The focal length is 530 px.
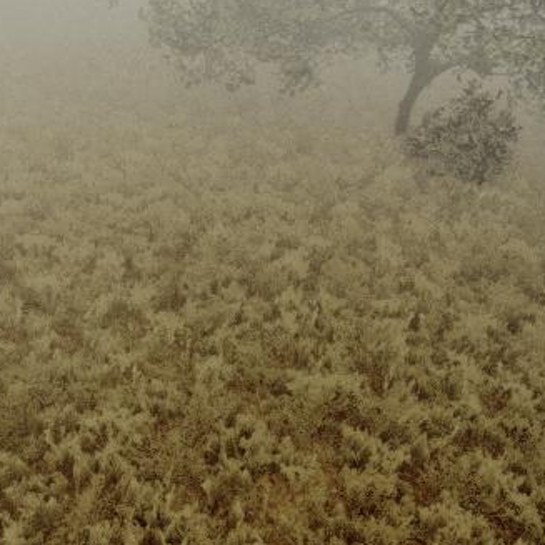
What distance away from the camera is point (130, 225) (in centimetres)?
1017

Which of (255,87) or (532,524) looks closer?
(532,524)

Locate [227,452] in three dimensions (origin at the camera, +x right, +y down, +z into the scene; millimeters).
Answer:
(-503, 1974, 6091)

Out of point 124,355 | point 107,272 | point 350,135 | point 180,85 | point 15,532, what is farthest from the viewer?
point 180,85

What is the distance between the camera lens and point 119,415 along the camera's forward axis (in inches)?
244

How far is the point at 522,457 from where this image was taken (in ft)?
20.1

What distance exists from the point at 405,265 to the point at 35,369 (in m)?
6.58

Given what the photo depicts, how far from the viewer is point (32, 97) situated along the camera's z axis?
16.3 metres

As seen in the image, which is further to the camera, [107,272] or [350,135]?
[350,135]

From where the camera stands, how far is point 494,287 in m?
9.66

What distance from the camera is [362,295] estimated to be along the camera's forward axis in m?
8.55

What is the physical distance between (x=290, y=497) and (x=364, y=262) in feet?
15.2

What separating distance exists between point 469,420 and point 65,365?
5.00 m

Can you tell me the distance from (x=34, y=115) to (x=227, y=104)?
694cm

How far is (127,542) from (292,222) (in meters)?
7.57

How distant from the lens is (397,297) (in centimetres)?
898

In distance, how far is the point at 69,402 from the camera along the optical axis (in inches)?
251

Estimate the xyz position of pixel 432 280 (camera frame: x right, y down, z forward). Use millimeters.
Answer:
(2748, 111, 9230)

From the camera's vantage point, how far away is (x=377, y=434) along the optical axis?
6.25 meters

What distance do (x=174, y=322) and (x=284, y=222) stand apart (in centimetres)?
440

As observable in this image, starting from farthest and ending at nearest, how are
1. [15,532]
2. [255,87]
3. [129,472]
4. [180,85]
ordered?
[255,87]
[180,85]
[129,472]
[15,532]

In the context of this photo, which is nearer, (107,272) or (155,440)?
(155,440)

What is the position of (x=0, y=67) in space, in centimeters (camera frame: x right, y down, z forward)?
(-983, -745, 1869)
